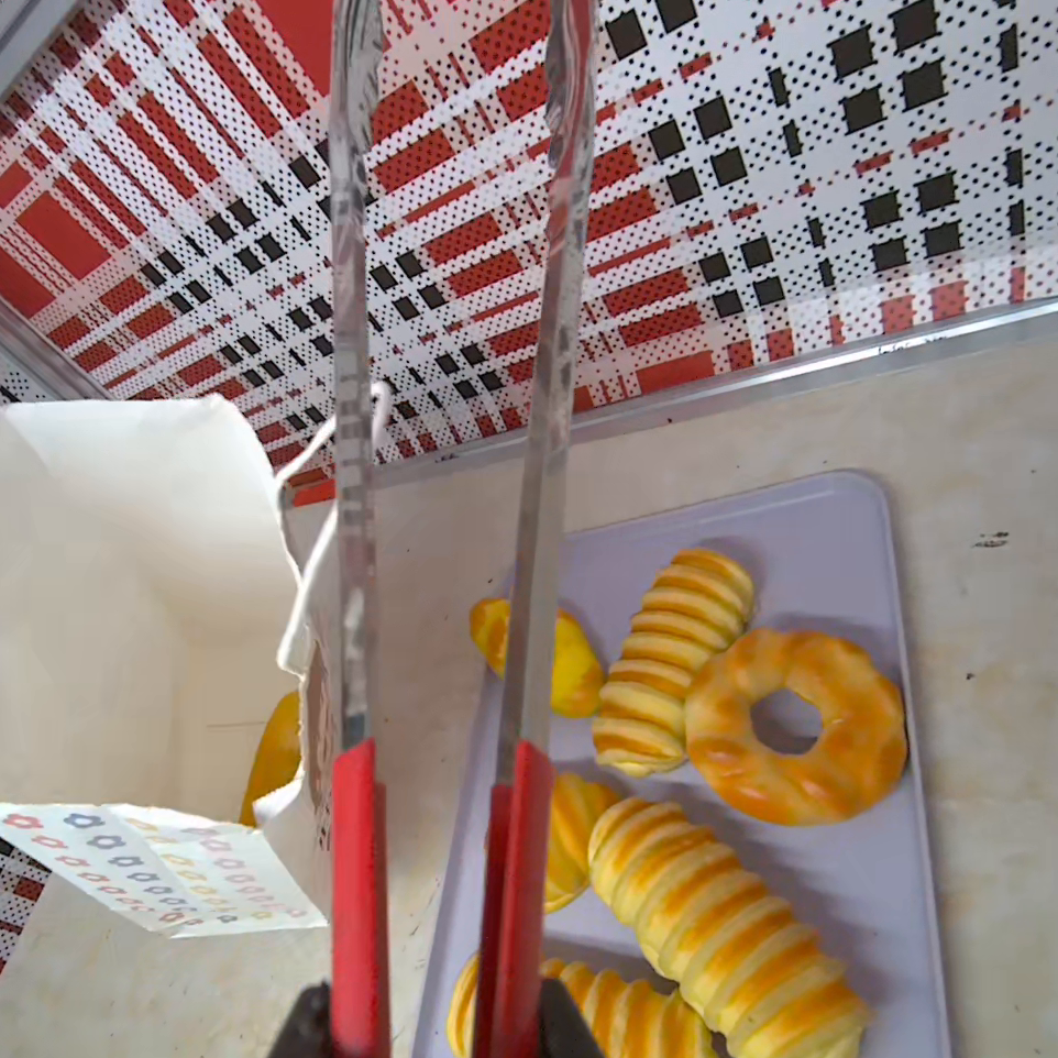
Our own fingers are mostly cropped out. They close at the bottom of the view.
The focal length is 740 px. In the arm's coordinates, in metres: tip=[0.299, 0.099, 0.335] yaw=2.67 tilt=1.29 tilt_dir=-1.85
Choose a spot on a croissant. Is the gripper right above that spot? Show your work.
Croissant: at (722, 934)
Going straight down, the gripper lands at: (424, 1046)
Error right in the image ≈ -0.011 m (measured parallel to the ground, though from here the point appears right of the landing spot)
Error up in the image ≈ 0.107 m
Image right, in the arm's axes = (cos(yaw), sin(yaw)) = (cos(2.67), sin(2.67)) = (-0.891, 0.454)
Image up, in the arm's axes = (-sin(yaw), cos(yaw)) = (-0.454, -0.891)
Move = error right × image right + error up × image up = -0.011 × (-0.891, 0.454) + 0.107 × (-0.454, -0.891) = (-0.039, -0.100) m
New position = tip + move = (0.299, 0.099) + (-0.039, -0.100) = (0.260, -0.001) m
Distance to move = √((-0.039)² + (-0.100)²) = 0.107 m
Lined up (within 0.02 m)? 0.107 ≥ 0.02, so no
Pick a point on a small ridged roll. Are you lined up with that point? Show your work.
Small ridged roll: at (700, 604)
Going straight down, the gripper lands at: (424, 1046)
Error right in the image ≈ 0.025 m
Error up in the image ≈ 0.285 m
Image right, in the arm's axes = (cos(yaw), sin(yaw)) = (cos(2.67), sin(2.67)) = (-0.891, 0.454)
Image up, in the arm's axes = (-sin(yaw), cos(yaw)) = (-0.454, -0.891)
Move = error right × image right + error up × image up = 0.025 × (-0.891, 0.454) + 0.285 × (-0.454, -0.891) = (-0.152, -0.243) m
New position = tip + move = (0.299, 0.099) + (-0.152, -0.243) = (0.147, -0.144) m
Distance to move = √((-0.152)² + (-0.243)²) = 0.287 m
Lined up (within 0.02 m)? 0.287 ≥ 0.02, so no
